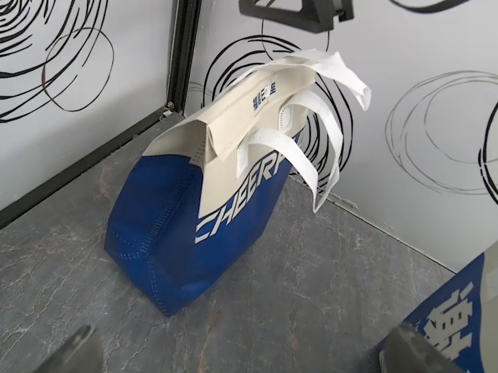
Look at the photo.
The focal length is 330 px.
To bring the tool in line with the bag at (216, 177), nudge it left.
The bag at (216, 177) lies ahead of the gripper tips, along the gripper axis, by 0.153 m.
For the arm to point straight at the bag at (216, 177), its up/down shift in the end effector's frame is 0.042 m down.
